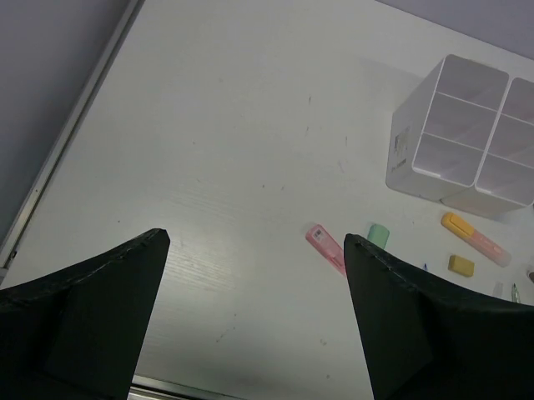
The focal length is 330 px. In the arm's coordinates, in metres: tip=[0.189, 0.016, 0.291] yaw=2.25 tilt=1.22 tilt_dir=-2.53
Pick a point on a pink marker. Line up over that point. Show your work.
Pink marker: at (318, 237)
Where the gripper would land: (218, 286)
Gap right in the picture ≈ 0.129 m
Gap up in the picture ≈ 0.067 m
Picture right, in the arm's axes = (cos(yaw), sin(yaw)) = (cos(2.25), sin(2.25)) = (-0.628, 0.778)
Picture up, in the arm's axes = (-sin(yaw), cos(yaw)) = (-0.778, -0.628)
Move = gap right × picture right + gap up × picture up = 0.129 × (-0.628, 0.778) + 0.067 × (-0.778, -0.628) = (-0.133, 0.058) m
Goal = tip + move = (0.189, 0.016) + (-0.133, 0.058) = (0.056, 0.074) m
Length of the move = √((-0.133)² + 0.058²) = 0.145 m
Lined up already (within 0.02 m)? 0.145 ≥ 0.02, so no
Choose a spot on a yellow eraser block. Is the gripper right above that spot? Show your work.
Yellow eraser block: at (459, 264)
Where the gripper would land: (218, 286)
Gap right in the picture ≈ 0.344 m
Gap up in the picture ≈ 0.037 m
Picture right, in the arm's axes = (cos(yaw), sin(yaw)) = (cos(2.25), sin(2.25)) = (-0.628, 0.778)
Picture up, in the arm's axes = (-sin(yaw), cos(yaw)) = (-0.778, -0.628)
Move = gap right × picture right + gap up × picture up = 0.344 × (-0.628, 0.778) + 0.037 × (-0.778, -0.628) = (-0.245, 0.244) m
Goal = tip + move = (0.189, 0.016) + (-0.245, 0.244) = (-0.056, 0.260) m
Length of the move = √((-0.245)² + 0.244²) = 0.346 m
Lined up (within 0.02 m)? 0.346 ≥ 0.02, so no
